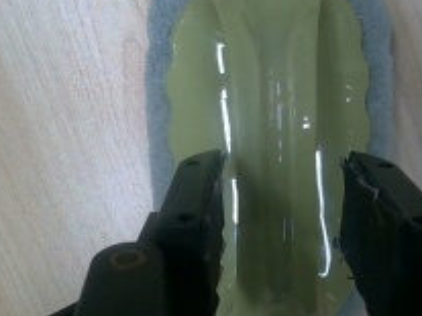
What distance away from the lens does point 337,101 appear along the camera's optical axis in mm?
131

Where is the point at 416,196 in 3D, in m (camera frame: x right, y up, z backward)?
(0.038, -0.007, -0.079)

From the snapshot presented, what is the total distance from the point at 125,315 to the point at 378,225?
48 millimetres

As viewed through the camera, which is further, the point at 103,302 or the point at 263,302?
the point at 263,302

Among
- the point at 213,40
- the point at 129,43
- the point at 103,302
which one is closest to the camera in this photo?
the point at 103,302

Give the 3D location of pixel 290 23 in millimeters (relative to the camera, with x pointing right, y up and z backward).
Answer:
(21, 35, -114)

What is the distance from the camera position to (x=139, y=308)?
0.06 meters

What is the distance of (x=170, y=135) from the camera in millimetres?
143

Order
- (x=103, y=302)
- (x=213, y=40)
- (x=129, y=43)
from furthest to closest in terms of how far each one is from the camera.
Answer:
(x=129, y=43), (x=213, y=40), (x=103, y=302)

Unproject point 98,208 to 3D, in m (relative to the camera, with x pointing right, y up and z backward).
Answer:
(-0.043, -0.020, -0.173)

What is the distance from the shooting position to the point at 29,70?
168 mm

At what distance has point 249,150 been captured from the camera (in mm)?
124

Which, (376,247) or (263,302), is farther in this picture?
(263,302)

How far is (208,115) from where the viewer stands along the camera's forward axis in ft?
0.43

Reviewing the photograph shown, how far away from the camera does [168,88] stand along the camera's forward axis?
0.461 feet

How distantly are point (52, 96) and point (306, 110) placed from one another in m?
0.10

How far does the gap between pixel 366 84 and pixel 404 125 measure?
0.118 ft

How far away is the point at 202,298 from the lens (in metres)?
0.08

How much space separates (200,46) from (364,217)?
0.225ft

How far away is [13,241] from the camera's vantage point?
0.583ft

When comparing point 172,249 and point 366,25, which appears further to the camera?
point 366,25

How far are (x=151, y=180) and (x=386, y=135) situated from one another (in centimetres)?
8.1

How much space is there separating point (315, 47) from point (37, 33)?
105 millimetres
